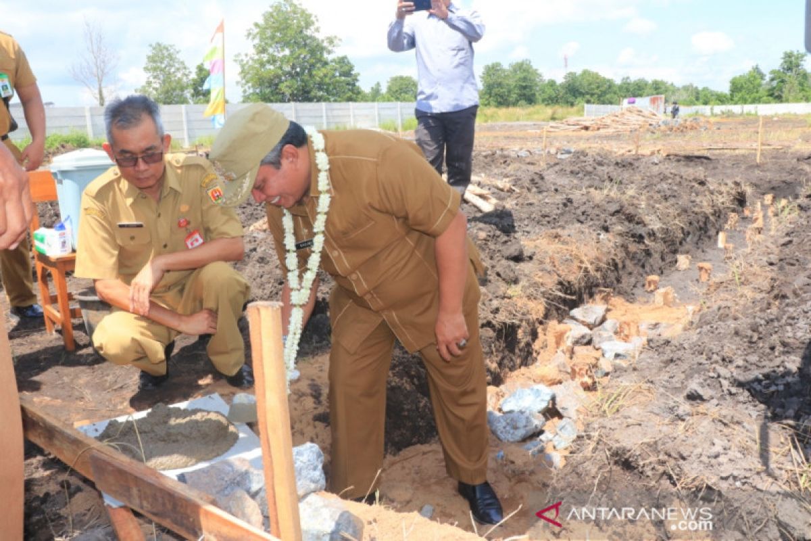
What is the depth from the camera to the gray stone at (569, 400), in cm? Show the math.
Edges: (571, 380), (571, 419)
Actual size parallel to the image plane ~ 26.8 cm
Size in pixels = 419 - 380 = 39 px
Focal length ~ 620 px
Depth = focal length * actual size / size in pixels = 620 * 26.8 / 39 = 426.1 cm
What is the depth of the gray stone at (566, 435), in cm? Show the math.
Edges: (564, 418), (564, 448)
Actual size parallel to the image plane ~ 19.5 cm
Size in pixels = 448 - 418 = 30 px
Depth = focal length * actual size / size in pixels = 620 * 19.5 / 30 = 403.0 cm
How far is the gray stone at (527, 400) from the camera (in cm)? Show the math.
Edges: (501, 400), (553, 400)
Actual size parallel to the image plane ~ 35.4 cm
Size in pixels = 553 - 501 = 52 px
Depth = focal length * actual size / size in pixels = 620 * 35.4 / 52 = 422.1 cm
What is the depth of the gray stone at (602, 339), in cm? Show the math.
Edges: (592, 339), (614, 339)
Actual size parallel to the image plane ~ 19.3 cm
Size in pixels = 614 - 592 = 22 px
Depth = focal length * actual size / size in pixels = 620 * 19.3 / 22 = 543.9 cm
